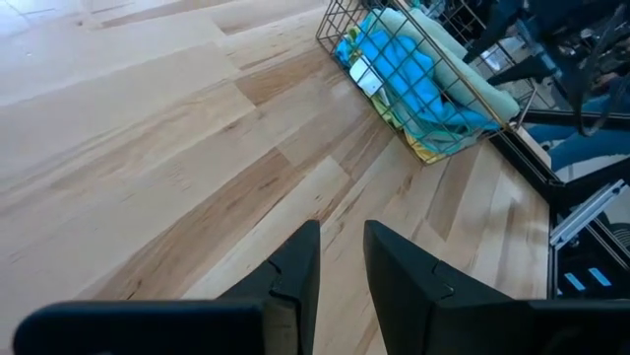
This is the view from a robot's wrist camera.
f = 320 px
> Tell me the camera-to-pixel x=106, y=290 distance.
~7.7 in
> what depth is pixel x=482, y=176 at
~20.4 in
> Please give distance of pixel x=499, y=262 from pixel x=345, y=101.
~11.8 in
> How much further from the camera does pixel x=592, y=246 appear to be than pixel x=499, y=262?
~6.4 in
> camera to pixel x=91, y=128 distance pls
~9.3 in
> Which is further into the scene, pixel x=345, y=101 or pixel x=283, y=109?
Pixel x=345, y=101
